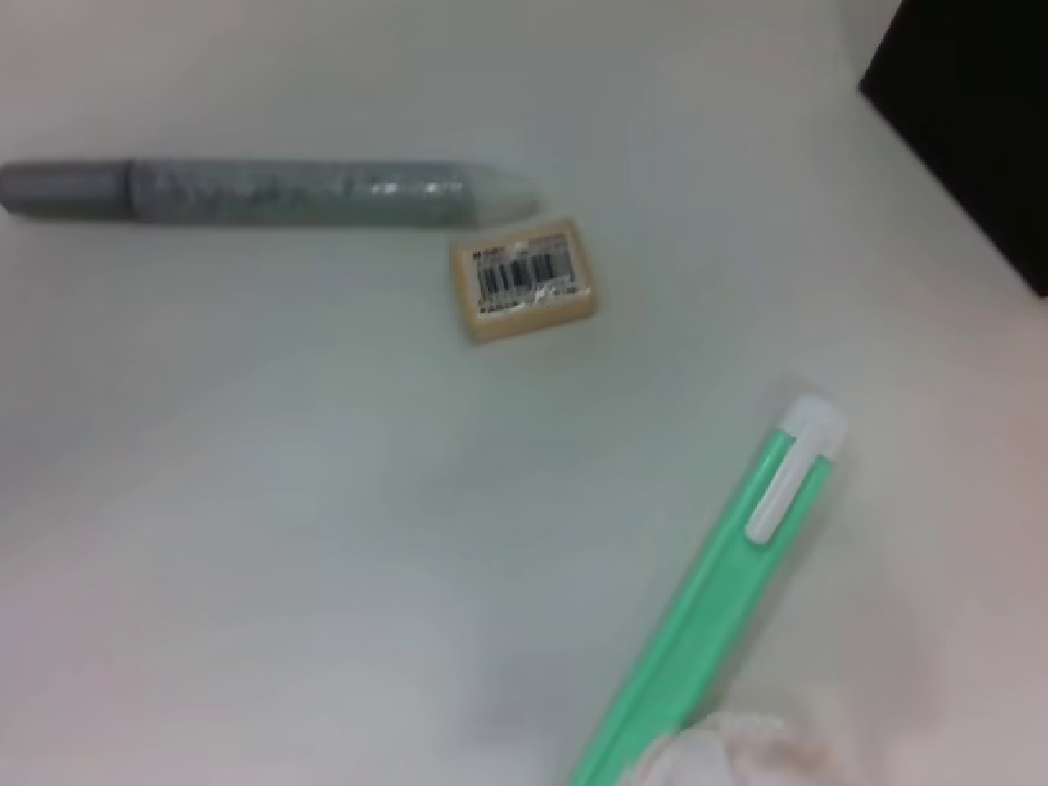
**Question:** Give me the width of the eraser, please. No need to be exact. Tell me briefly.
**Answer:** Measured across, the eraser comes to 31 mm.

**Question:** Can you tell how far the eraser is from the camera? No need to be exact. Use a full sentence.
**Answer:** The distance from the camera to the eraser is 231 mm.

